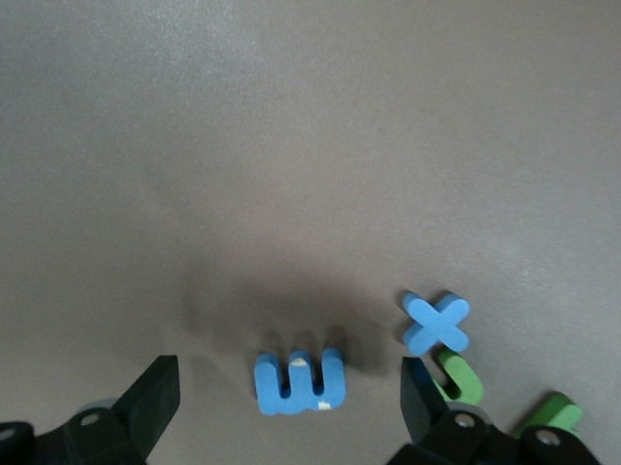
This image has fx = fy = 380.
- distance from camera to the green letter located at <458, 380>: 15.2 cm
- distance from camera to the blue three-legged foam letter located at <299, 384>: 15.3 cm
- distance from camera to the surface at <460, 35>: 13.7 cm
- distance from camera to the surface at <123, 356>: 15.8 cm
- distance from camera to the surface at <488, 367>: 15.9 cm
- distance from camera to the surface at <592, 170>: 14.5 cm
